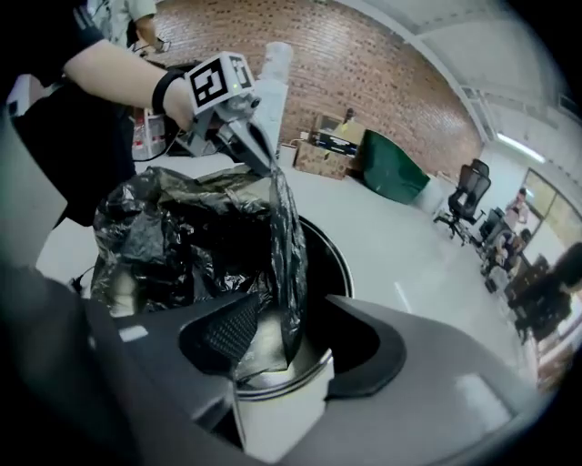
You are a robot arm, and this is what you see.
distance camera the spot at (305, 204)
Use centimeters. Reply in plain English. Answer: It's about 91 centimetres away.
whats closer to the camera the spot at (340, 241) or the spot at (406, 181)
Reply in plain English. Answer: The spot at (340, 241), by the look of it.
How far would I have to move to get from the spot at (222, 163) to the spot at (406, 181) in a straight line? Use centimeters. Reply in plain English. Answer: I get 217 centimetres.
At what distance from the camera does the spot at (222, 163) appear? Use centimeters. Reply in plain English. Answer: The spot at (222, 163) sits about 121 centimetres away.
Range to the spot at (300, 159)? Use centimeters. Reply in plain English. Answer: Its depth is about 144 centimetres.
